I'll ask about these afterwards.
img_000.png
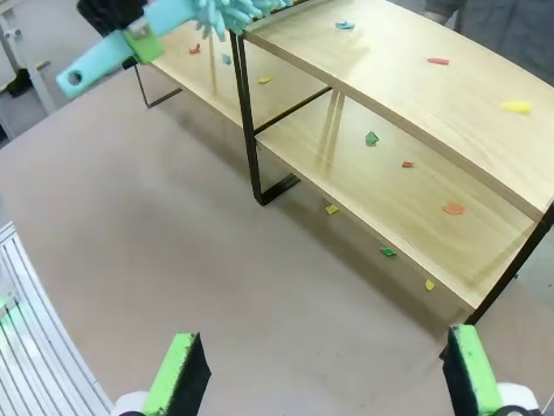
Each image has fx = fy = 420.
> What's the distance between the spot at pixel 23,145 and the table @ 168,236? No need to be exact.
524 mm
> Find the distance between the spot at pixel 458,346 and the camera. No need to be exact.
111 mm
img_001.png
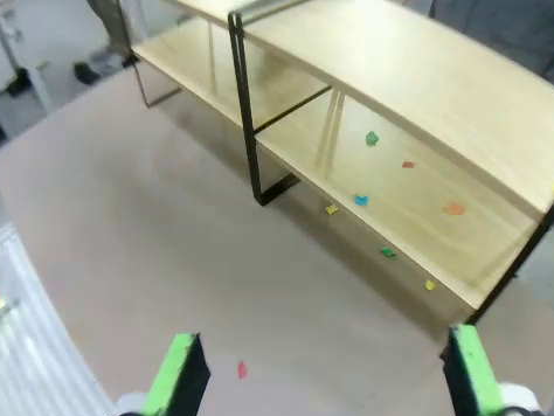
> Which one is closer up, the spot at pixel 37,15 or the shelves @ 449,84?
The shelves @ 449,84
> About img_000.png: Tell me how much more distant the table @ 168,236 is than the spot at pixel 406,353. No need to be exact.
153 mm
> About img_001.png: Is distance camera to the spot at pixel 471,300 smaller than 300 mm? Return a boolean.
False
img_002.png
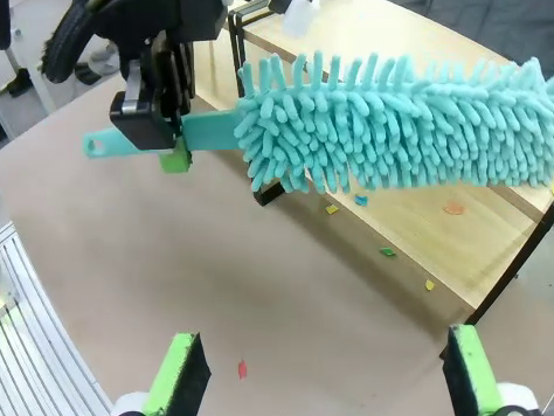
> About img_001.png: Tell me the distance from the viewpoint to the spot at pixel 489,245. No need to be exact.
485 mm
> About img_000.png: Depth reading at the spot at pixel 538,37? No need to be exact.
664 mm
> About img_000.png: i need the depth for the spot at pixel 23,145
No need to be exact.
911 mm
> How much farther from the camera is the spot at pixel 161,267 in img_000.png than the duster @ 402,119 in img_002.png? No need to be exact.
394 mm
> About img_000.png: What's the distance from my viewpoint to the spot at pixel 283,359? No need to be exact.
576 mm
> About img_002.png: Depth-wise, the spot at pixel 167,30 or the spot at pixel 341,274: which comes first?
The spot at pixel 167,30
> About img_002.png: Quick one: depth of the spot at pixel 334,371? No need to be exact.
559 mm
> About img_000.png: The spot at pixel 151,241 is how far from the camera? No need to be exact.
715 mm
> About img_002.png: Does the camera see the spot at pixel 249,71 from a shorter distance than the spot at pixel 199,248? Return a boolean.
True
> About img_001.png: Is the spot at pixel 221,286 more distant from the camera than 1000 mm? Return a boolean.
False
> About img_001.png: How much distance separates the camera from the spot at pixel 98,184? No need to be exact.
807 mm
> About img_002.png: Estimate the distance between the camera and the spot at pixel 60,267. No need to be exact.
693 mm
